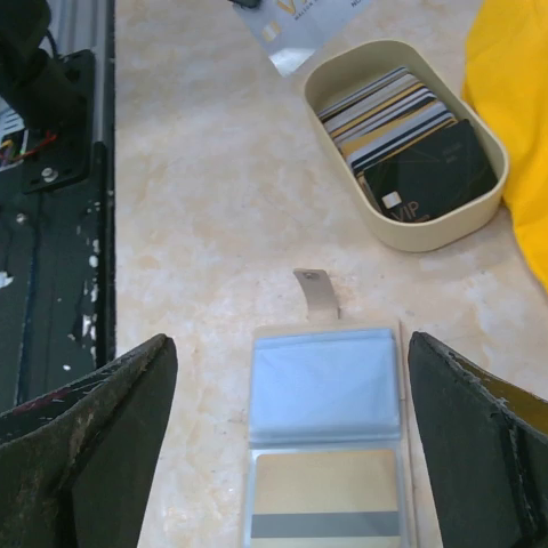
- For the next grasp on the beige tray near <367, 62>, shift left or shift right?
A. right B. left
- A
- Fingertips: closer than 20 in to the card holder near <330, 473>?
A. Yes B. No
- A
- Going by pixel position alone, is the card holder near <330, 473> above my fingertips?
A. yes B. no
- B
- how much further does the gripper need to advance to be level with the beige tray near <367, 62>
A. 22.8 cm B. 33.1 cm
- B
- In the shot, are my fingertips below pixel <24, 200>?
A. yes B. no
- A
